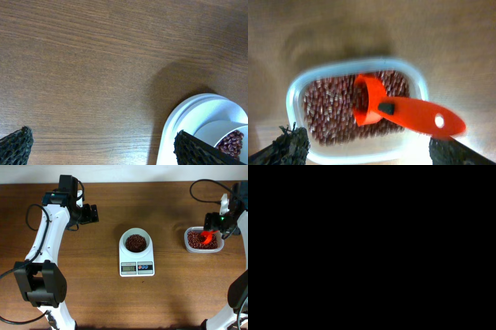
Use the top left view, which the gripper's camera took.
How close are the fingertips to the bowl located at (218,131), distance-wise in meters?
Answer: 0.187
